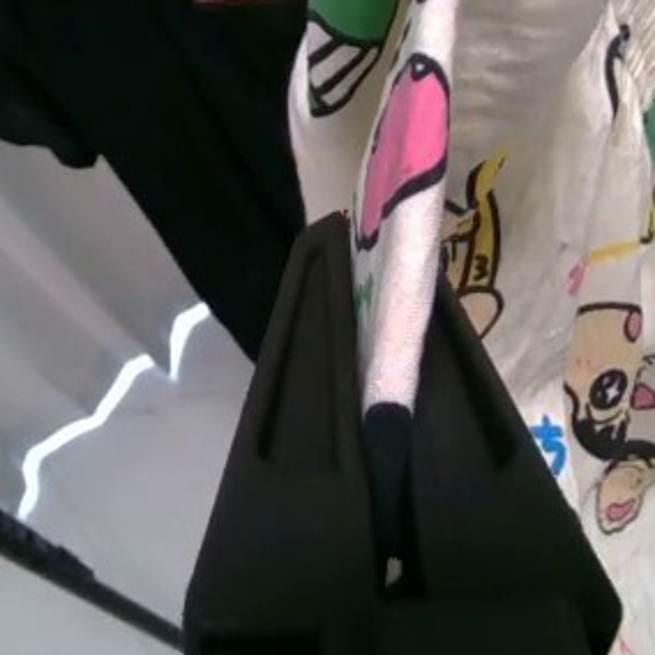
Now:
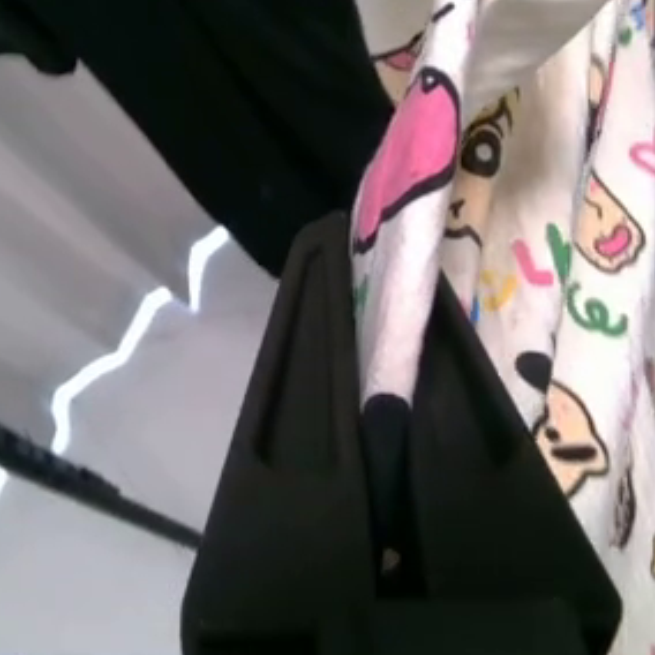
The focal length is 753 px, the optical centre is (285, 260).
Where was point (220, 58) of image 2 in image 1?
[237, 163]
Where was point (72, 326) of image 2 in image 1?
[53, 387]
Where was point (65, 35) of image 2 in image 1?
[93, 127]
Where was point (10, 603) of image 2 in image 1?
out of view
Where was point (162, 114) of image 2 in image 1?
[175, 206]
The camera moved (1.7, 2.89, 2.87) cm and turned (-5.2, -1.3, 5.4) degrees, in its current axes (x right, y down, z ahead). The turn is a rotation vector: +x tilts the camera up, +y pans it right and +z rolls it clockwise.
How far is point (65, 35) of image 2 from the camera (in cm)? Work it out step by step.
In image 1: (93, 127)
Lens distortion: small
Without the rotation = (93, 127) rotated by (5.2, 1.3, -5.4) degrees = (93, 75)
Shift in y = 75 - 35 = 40 px
Pixels from centre = 75 - 260 = -185 px
Depth = (focal length * move down - pixels from centre * move ahead) / shift = (753 * 2.89 - (-185) * 2.87) / 40 = (2176.17 - (-530.95)) / 40 = 2707.12 / 40 = 67.7 cm
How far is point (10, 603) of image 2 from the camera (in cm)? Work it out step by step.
In image 1: out of view, so can't triangulate
Depth by eye ~ 133.2 cm
